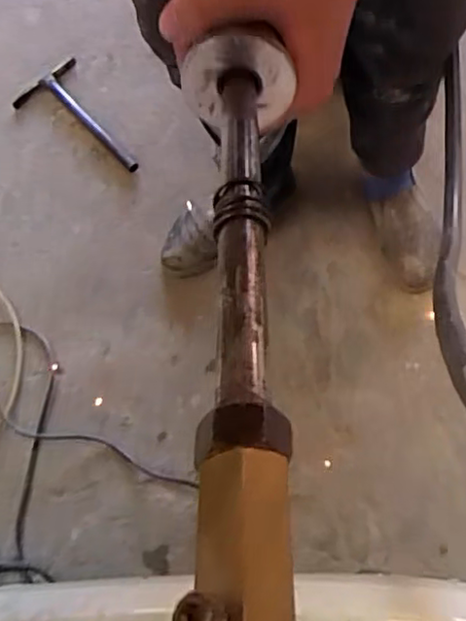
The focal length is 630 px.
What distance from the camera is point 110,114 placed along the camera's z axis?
4.114 ft

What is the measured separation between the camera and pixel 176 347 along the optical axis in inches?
43.12

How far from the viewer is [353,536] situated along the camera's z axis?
0.974 meters

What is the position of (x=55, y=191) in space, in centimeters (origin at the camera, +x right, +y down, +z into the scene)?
(-32.8, -23.7, 123.9)

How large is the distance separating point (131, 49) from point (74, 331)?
0.596 meters

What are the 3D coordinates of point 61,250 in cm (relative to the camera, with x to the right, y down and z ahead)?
(-29.7, -12.1, 118.8)

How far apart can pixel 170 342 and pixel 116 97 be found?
1.712 feet

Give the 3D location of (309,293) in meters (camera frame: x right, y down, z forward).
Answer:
(0.136, -0.036, 1.097)

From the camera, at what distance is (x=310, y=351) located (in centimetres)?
107.2

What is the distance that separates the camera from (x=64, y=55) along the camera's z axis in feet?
4.337

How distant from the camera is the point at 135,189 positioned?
1.195m

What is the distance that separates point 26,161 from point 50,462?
557 mm

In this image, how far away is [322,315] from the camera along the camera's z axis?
1089 millimetres

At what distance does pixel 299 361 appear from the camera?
1.064 metres

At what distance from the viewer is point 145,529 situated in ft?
3.404

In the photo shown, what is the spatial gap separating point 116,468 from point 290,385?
11.33 inches
